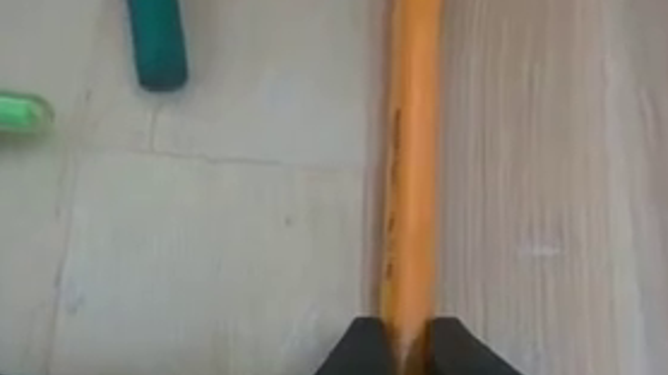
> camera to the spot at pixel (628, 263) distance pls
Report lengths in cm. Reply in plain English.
It's about 12.0 cm away.
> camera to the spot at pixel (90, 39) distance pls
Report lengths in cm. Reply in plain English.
It's about 12.1 cm away.
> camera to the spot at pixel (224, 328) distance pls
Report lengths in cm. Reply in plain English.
It's about 10.9 cm away.
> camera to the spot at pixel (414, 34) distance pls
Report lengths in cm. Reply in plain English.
It's about 12.5 cm away.
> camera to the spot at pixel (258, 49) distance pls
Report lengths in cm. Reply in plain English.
It's about 12.4 cm away.
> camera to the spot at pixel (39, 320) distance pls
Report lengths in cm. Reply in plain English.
It's about 10.5 cm away.
